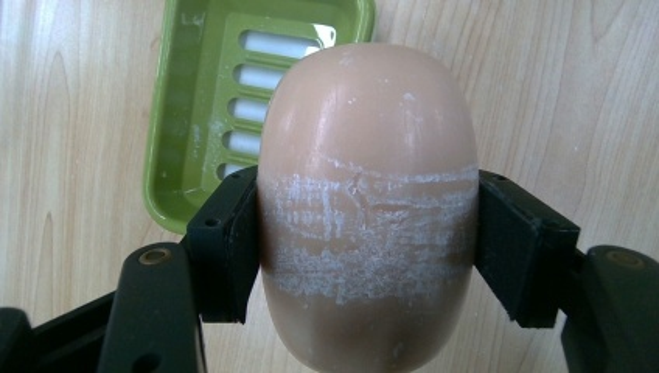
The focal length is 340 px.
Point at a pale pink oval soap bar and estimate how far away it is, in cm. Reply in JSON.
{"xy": [367, 181], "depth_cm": 6.5}
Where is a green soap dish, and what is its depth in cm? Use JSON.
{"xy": [233, 41], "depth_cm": 16.6}
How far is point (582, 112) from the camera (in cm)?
16.0
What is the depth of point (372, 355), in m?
0.073
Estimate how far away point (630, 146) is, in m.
0.159
